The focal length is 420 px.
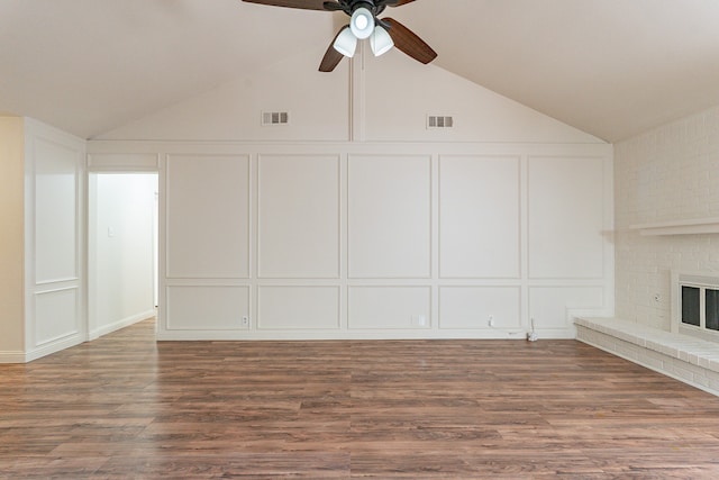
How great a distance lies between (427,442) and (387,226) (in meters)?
2.96

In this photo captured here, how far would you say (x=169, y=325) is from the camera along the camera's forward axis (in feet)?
16.5

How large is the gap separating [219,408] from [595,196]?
4.75 meters

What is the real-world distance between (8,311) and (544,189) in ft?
19.4

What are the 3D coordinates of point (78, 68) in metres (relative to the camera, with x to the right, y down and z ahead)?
(-2.41, -1.47, 3.63)

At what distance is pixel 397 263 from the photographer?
16.7ft

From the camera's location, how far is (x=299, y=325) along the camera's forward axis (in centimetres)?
506

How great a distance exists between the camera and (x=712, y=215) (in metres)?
3.77

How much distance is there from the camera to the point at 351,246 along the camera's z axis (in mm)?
5078

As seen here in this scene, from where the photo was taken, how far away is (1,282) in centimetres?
412

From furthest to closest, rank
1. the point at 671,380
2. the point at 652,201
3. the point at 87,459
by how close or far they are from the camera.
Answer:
1. the point at 652,201
2. the point at 671,380
3. the point at 87,459

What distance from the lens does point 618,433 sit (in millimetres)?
2562

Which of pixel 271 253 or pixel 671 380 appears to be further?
pixel 271 253

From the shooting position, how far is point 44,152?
4367mm

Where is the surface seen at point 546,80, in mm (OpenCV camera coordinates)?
(1932, -1647, 4375)

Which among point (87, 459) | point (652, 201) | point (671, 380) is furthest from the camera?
point (652, 201)

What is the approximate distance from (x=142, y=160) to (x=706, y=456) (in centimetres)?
563

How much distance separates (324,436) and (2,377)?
3.10m

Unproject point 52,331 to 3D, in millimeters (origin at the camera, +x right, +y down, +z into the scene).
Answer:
(-3250, 962, 4480)

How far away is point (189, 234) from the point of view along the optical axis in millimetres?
5020

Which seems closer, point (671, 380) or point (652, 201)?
point (671, 380)

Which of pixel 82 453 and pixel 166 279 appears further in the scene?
pixel 166 279

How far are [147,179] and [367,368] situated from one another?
4791 mm
